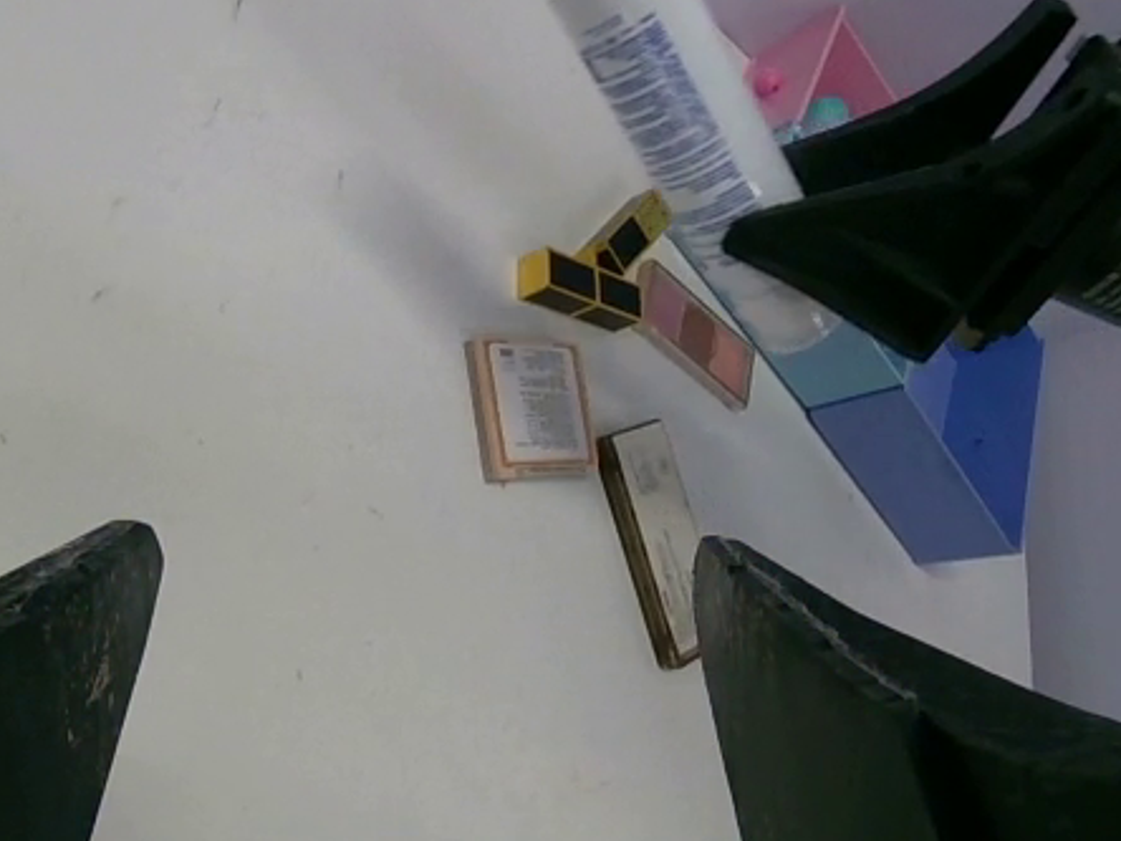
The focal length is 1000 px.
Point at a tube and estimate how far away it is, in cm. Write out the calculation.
Location: (629, 8)
Edges: (648, 177), (763, 118)
Size in the image = √((763 - 648)² + (177 - 118)²) = 129 px
Physical size ≈ 4.3 cm
Depth = focal length × physical size / size in the image = 1000 × 4.3 / 129 = 33.3 cm
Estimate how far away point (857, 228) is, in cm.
32.9
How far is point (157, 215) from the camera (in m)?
0.389
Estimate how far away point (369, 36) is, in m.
0.484
